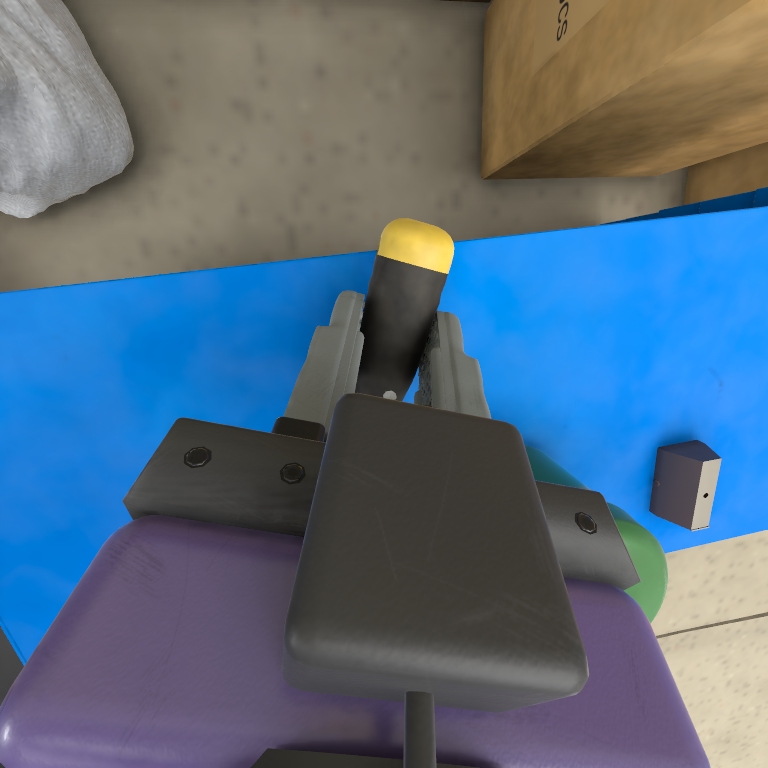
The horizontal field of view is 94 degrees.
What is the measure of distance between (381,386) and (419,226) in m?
0.07

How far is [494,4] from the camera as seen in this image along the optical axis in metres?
0.45

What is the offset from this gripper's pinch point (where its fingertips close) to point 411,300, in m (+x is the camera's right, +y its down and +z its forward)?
(0.006, -0.008, -0.019)

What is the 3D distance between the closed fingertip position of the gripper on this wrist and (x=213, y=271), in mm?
100

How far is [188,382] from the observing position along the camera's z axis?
0.19m

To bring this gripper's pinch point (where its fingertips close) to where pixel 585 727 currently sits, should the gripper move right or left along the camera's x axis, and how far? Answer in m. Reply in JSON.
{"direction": "right", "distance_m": 0.023}

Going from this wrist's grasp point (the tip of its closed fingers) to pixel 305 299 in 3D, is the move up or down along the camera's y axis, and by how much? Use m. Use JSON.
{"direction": "up", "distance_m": 0.021}

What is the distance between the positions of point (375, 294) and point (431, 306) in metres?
0.02

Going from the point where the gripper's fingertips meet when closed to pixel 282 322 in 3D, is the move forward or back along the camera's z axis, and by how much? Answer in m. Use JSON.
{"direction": "forward", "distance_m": 0.036}

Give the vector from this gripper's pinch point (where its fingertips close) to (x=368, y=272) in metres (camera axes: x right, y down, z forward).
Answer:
(-0.013, -0.036, 0.036)

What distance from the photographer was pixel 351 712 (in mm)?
45

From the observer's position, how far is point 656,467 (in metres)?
0.26

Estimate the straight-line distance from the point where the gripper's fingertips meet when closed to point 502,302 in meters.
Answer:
0.09

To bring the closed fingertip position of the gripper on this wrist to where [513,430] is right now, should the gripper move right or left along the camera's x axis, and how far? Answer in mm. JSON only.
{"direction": "right", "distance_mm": 17}

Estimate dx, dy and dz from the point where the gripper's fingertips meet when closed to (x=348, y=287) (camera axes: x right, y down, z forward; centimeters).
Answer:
(-2.4, -2.8, 3.6)

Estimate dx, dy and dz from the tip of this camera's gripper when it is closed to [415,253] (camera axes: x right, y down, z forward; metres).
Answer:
(0.007, -0.024, -0.025)

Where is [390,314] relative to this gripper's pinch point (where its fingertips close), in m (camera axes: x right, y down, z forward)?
(-0.002, -0.003, -0.017)

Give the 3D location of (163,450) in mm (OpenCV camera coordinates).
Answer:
(-41, 12, 66)

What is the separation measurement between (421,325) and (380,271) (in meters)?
0.03

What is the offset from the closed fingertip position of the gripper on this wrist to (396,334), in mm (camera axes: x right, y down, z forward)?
(1, 4, -14)
